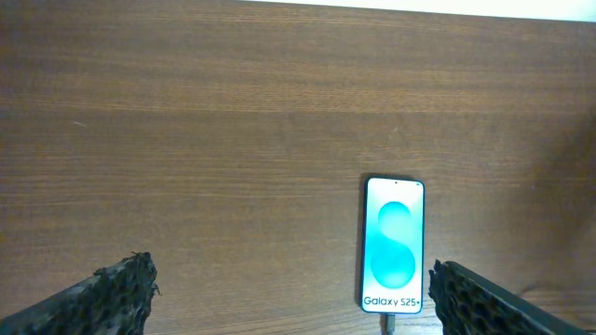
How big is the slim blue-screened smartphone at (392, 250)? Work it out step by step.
Physical span ≈ 15.8 cm
Edges: (391, 313), (395, 179)
Span in the image = √((395 − 391)² + (313 − 179)²) = 134 px
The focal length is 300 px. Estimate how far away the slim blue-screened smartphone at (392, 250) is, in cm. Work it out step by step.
Depth = focal length × physical span / span in the image = 300 × 15.8 / 134 = 35.4 cm
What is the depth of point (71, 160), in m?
0.335
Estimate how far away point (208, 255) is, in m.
0.340
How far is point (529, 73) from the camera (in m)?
0.436
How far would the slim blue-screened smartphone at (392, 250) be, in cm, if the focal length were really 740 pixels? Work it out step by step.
Depth = focal length × physical span / span in the image = 740 × 15.8 / 134 = 87.3 cm
